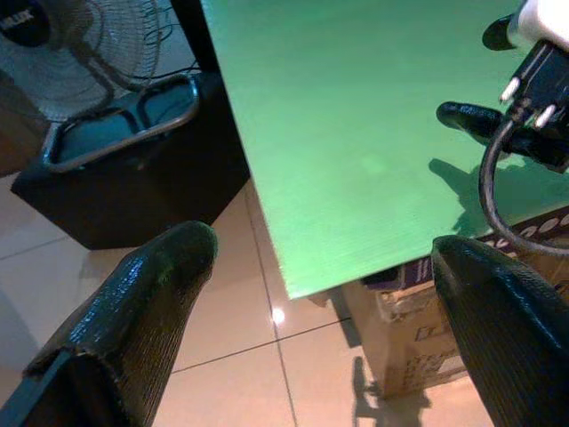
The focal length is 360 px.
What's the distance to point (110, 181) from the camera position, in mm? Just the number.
816
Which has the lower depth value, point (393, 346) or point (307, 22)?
point (393, 346)
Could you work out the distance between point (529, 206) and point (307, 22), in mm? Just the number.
379
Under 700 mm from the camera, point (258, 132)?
Yes.
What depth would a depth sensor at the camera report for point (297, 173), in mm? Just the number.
335
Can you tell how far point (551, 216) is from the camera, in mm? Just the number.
276
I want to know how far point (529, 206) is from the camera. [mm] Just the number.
272
